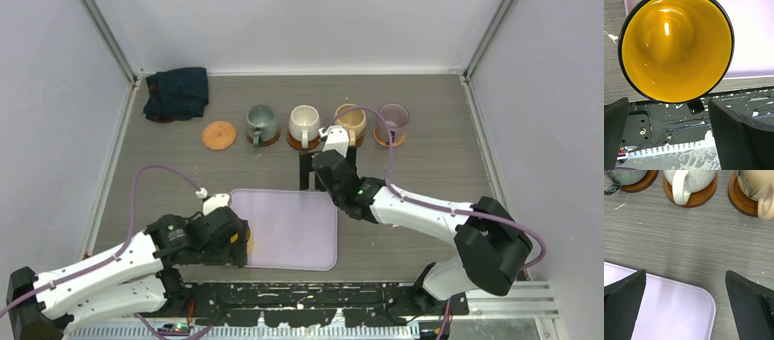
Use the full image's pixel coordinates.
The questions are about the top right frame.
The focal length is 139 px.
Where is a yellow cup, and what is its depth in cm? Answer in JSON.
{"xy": [675, 49], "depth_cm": 17.8}
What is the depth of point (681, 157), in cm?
29.9
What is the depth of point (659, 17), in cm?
15.8
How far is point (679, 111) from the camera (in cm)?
24.1
